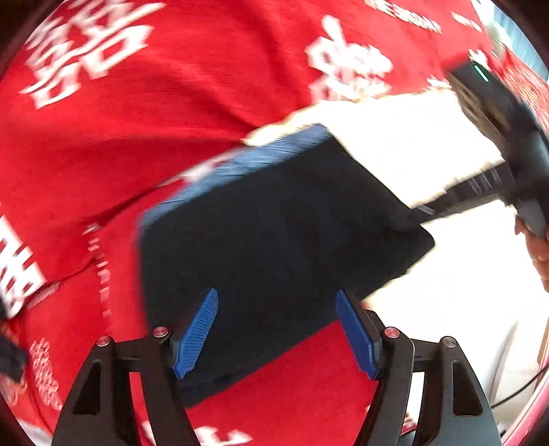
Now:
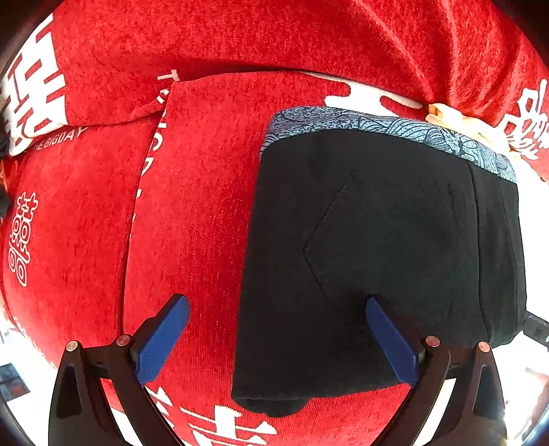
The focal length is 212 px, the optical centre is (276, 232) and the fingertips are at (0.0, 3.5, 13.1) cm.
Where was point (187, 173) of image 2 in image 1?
[126, 287]
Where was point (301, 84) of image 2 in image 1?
[159, 196]
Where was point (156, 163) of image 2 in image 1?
[108, 290]
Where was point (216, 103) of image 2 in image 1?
[123, 236]
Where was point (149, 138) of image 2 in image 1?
[97, 277]
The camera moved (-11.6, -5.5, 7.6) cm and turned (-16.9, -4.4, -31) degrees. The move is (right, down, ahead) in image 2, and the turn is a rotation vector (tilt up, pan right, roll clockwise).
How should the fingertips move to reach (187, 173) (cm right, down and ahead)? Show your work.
Match in image 1: (126, 287)
Lens distortion: too large to triangulate
Depth by eye: about 19.6 cm
Right of the camera: about -9.0 cm
Down from the camera: about -6.1 cm
From the fingertips = (right, down, depth) - fingertips = (-9.0, -6.1, 19.6) - (0.0, 3.5, 13.1) = (-9.0, -9.6, 6.5) cm
Between the fingers? no
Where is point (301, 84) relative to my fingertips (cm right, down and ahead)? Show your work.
Match in image 1: (159, 196)
Lens distortion: too large to triangulate
Depth by eye: about 19.6 cm
Right of the camera: about 2.9 cm
Down from the camera: about -16.8 cm
From the fingertips = (right, down, depth) - fingertips = (2.9, -16.8, 19.6) - (0.0, 3.5, 13.1) = (2.9, -20.3, 6.5) cm
Between the fingers? no
